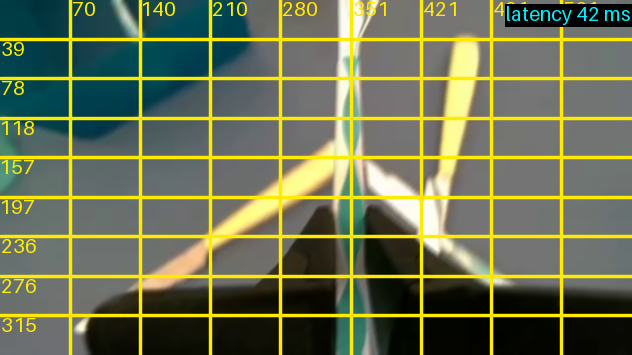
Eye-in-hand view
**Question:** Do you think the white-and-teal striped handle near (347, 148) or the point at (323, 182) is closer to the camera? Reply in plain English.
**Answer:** The white-and-teal striped handle near (347, 148) is nearer.

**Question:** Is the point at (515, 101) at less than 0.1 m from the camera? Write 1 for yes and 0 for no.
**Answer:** 0

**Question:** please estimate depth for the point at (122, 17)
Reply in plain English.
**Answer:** 0.290 m from the camera.

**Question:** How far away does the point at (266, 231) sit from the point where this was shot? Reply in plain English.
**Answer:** That's 0.230 m.

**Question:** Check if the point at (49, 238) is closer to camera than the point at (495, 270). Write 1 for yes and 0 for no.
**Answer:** 0

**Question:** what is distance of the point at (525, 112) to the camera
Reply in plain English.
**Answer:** 0.237 m.

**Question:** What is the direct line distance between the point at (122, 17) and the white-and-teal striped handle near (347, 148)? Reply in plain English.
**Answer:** About 0.299 m.

